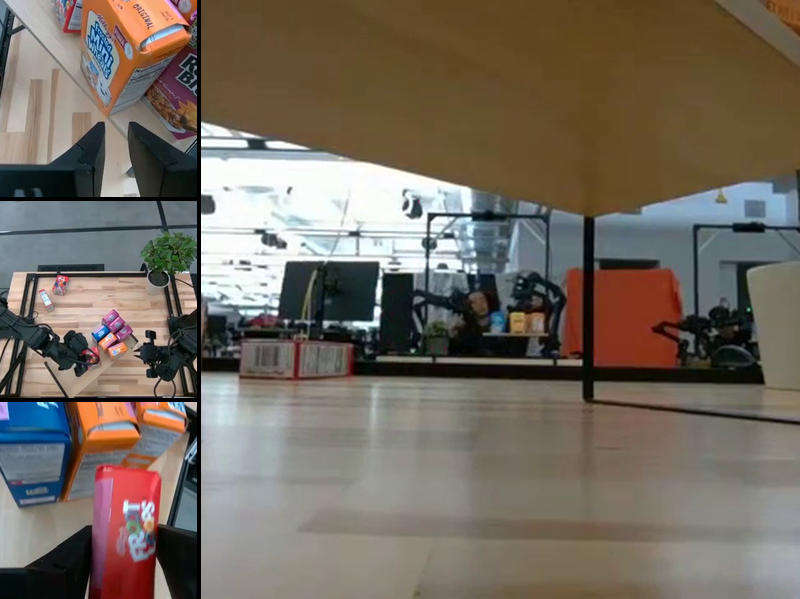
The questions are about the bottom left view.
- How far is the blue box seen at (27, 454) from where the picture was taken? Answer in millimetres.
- 101 millimetres
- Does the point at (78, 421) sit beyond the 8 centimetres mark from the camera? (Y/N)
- Y
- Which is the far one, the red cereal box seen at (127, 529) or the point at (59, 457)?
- the point at (59, 457)
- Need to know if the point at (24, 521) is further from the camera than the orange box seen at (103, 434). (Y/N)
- Y
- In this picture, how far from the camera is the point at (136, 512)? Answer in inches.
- 3.3 inches
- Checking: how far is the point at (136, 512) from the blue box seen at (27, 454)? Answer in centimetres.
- 6.9 centimetres
